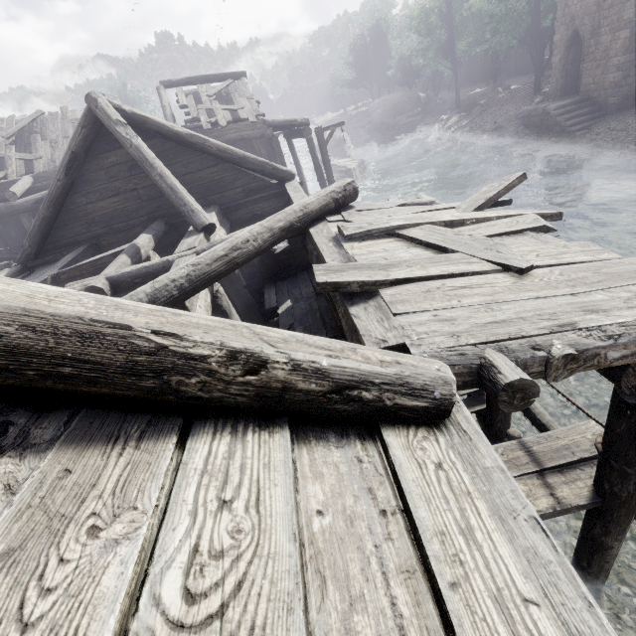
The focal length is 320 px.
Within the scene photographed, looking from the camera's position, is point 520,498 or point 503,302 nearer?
point 520,498

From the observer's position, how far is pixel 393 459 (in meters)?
1.49

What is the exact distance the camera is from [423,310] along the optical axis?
8.95 ft

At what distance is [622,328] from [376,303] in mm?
1877

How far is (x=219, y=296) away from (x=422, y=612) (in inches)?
244

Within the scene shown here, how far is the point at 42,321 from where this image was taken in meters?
1.21

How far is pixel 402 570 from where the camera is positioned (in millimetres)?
1133

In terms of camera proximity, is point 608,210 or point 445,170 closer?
point 608,210

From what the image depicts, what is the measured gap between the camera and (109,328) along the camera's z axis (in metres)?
1.28

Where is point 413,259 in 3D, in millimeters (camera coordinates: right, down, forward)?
(1053, -638, 3492)

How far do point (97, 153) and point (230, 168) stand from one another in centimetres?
348

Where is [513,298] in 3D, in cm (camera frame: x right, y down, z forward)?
(172, -17, 280)

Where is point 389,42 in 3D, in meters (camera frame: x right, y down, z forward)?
(10.62, -41.22, 47.53)

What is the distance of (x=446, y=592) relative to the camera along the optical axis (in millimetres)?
1055

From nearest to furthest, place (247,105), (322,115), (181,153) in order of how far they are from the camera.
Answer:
(181,153), (247,105), (322,115)

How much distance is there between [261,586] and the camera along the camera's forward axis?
2.97ft

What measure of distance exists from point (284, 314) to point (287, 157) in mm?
53354

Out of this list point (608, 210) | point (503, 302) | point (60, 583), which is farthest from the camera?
point (608, 210)

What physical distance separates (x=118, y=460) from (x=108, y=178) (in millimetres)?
10341

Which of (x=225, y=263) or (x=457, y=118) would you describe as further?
(x=457, y=118)

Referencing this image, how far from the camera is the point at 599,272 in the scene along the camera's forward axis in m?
3.12

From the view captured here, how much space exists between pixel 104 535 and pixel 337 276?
8.42 feet

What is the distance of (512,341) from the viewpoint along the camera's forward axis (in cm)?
237
